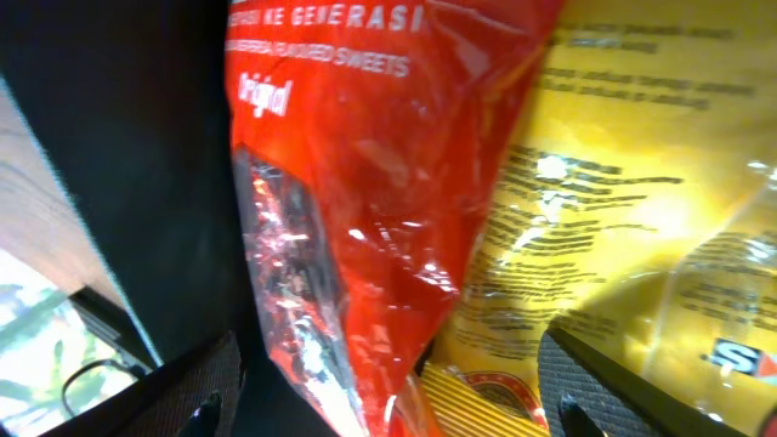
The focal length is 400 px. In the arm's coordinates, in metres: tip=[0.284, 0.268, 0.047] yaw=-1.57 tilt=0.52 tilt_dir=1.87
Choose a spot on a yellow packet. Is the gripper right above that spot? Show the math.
Yellow packet: at (627, 254)
Where the gripper would land: (384, 361)
Error right in the image ~ 0.041 m
Error up in the image ~ 0.035 m
Image right, in the arm's axes = (cos(yaw), sin(yaw)) = (cos(-1.57), sin(-1.57)) = (0.001, -1.000)
Image up, in the arm's axes = (-sin(yaw), cos(yaw)) = (1.000, 0.001)
Move = error right * image right + error up * image up = 0.041 * (0.001, -1.000) + 0.035 * (1.000, 0.001) = (0.035, -0.041) m
Goal = tip + move = (0.284, 0.268) + (0.035, -0.041) = (0.319, 0.227) m
Distance to move = sqrt(0.035**2 + (-0.041)**2) = 0.054 m
Lined up (within 0.02 m)? 0.054 >= 0.02, so no
